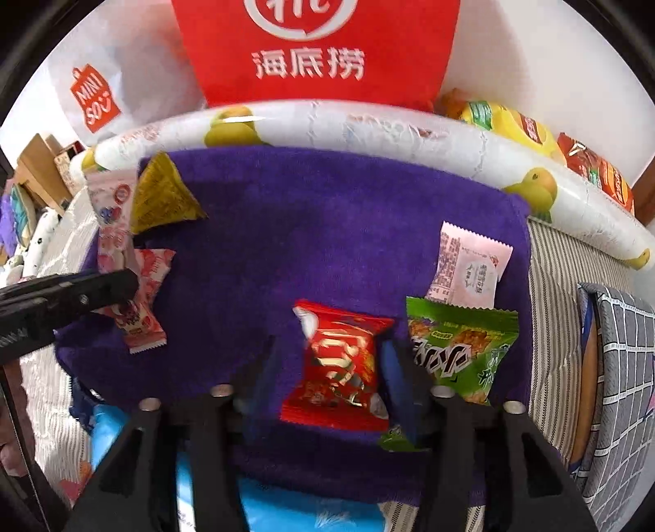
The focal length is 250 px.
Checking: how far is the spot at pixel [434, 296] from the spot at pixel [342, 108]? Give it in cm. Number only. 14.1
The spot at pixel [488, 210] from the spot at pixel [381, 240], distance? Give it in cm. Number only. 8.5
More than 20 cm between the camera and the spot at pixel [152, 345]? no
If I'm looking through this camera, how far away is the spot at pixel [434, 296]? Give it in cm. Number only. 14.5
